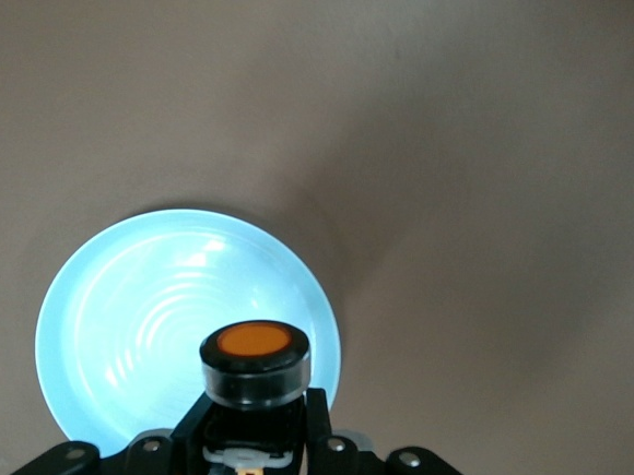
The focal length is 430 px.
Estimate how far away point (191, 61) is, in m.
0.247
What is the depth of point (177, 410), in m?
0.276
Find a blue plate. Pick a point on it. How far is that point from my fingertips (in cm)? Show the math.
Where the fingertips would meet: pixel (261, 426), depth: about 16.4 cm
Blue plate: pixel (120, 329), depth: about 26.6 cm
Forward = object depth - fingertip depth = 26.6 - 16.4 = 10.2 cm
Right of the fingertips: about -9.5 cm
Down from the fingertips: about -2.3 cm
Straight-line distance = sqrt(forward^2 + right^2 + down^2) = sqrt(10.2^2 + (-9.5)^2 + (-2.3)^2) = 14.1 cm
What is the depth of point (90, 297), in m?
0.261
